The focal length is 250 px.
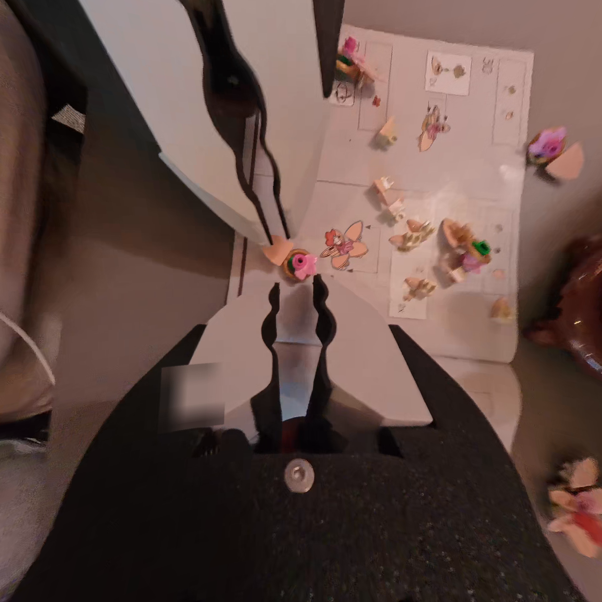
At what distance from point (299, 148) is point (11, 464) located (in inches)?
10.29

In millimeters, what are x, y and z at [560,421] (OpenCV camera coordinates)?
(162, 75, 158)

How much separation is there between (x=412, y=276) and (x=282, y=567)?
14.9 centimetres

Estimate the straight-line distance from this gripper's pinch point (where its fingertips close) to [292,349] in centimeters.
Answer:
4.1

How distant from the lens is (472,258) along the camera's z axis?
147 millimetres

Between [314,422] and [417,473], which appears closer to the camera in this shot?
[417,473]

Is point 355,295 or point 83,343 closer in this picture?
point 355,295

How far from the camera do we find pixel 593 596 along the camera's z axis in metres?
0.156

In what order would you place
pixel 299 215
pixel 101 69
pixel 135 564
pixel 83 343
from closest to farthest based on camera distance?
pixel 135 564 → pixel 101 69 → pixel 299 215 → pixel 83 343

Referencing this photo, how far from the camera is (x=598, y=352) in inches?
5.31

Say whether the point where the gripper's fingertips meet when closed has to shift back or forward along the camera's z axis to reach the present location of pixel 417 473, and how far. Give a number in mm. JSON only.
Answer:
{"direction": "back", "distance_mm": 93}

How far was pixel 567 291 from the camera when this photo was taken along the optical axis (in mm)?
140

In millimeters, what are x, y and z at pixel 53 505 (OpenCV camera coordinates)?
(-142, 117, 145)

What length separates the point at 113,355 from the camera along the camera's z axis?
14.9 cm

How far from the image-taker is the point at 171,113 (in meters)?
0.085

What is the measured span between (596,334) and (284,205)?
0.577 feet

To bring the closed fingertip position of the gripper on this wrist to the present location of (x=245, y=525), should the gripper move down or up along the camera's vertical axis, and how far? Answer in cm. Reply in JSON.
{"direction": "down", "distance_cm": 4.9}

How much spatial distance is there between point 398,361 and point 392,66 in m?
0.187

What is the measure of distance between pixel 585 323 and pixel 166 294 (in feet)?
0.769

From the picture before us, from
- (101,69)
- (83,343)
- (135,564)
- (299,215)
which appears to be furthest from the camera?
(83,343)

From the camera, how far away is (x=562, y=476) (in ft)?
0.512

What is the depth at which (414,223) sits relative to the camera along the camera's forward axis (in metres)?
0.156

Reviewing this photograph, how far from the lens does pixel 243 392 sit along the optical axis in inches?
2.72

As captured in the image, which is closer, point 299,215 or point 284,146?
point 284,146

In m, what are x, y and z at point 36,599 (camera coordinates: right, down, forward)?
(-0.040, 0.045, 0.038)

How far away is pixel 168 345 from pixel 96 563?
0.400 feet

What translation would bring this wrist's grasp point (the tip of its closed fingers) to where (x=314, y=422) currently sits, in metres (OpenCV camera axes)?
(0.009, 0.082, 0.007)
